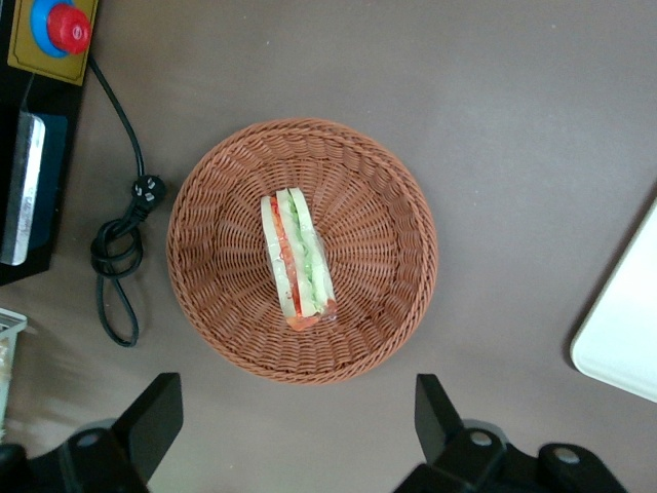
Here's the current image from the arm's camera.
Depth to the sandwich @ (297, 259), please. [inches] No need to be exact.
15 in
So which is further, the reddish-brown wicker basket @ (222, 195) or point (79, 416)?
Point (79, 416)
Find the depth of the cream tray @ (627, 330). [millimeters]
473 mm
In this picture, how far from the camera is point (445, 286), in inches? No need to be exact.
19 in
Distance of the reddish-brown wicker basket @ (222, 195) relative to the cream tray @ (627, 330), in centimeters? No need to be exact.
51 cm
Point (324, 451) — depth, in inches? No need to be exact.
21 in
